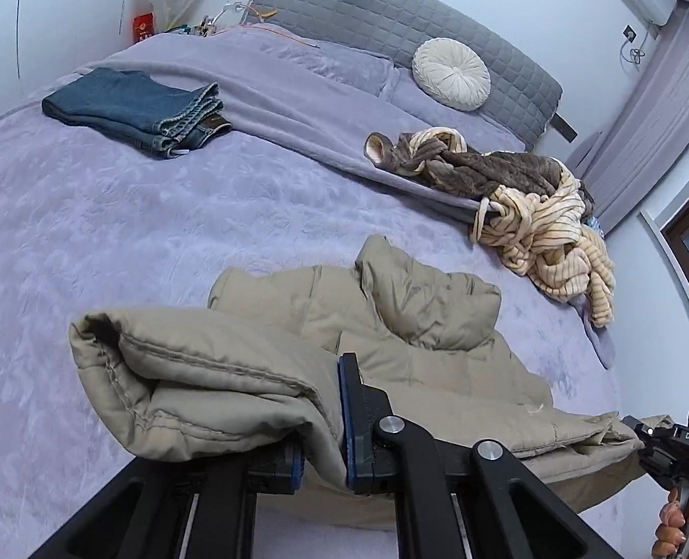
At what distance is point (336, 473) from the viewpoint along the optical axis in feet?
0.221

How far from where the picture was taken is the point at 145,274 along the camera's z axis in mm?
324

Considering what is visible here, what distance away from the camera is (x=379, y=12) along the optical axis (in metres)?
1.079

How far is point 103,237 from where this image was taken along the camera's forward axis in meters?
0.320

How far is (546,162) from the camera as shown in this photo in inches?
24.14

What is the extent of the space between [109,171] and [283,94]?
1.654 ft

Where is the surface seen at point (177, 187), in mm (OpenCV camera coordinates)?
(-251, -141, 416)

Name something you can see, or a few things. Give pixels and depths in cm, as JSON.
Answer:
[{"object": "beige jacket", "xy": [230, 383], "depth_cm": 6.4}, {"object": "folded jeans", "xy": [138, 109], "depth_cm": 44.8}, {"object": "khaki puffer jacket", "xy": [425, 331], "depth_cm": 42.0}, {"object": "bed cover", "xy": [66, 250], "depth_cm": 28.8}]

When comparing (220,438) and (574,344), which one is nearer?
(220,438)

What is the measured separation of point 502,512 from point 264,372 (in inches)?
2.44

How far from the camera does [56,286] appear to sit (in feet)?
0.861

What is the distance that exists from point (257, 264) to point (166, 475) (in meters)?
0.369

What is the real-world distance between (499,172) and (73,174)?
79.9cm

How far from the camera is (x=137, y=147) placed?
0.438 meters

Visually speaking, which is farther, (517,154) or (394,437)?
(517,154)

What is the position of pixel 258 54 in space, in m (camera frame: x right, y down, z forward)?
(-0.271, -0.745, 0.817)

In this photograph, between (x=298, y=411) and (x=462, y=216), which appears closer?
(x=298, y=411)

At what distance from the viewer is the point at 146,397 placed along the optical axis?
0.201 ft
